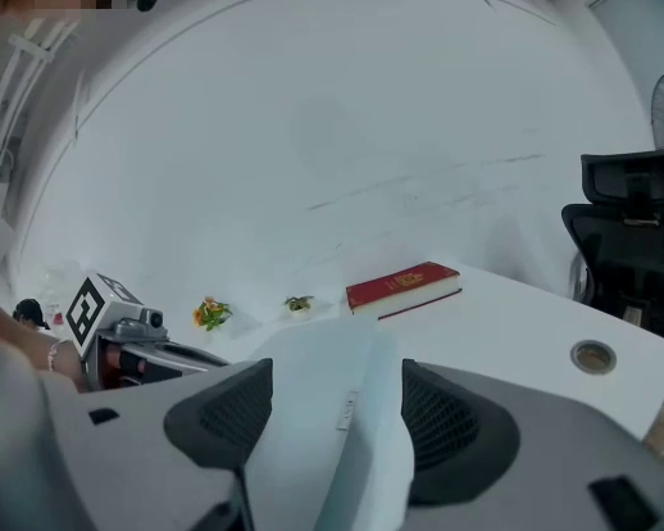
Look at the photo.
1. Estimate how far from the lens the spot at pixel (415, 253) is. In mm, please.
564
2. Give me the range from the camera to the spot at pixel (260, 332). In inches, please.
22.9
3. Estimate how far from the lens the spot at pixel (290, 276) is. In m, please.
0.591
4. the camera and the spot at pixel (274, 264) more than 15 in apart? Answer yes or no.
yes
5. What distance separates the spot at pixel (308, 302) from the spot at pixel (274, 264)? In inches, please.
6.4
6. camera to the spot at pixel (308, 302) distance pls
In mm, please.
531
